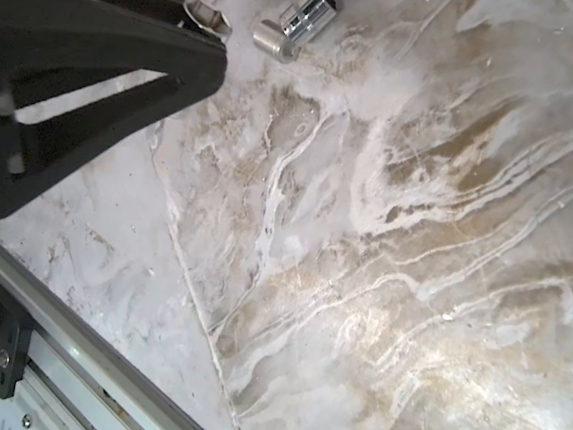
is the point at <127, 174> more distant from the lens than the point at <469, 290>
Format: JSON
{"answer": true}
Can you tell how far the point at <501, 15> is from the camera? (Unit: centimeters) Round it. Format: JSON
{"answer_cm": 18}
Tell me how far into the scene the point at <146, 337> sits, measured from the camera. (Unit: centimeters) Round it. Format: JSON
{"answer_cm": 33}
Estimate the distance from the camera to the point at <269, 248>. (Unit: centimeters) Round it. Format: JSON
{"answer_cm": 26}
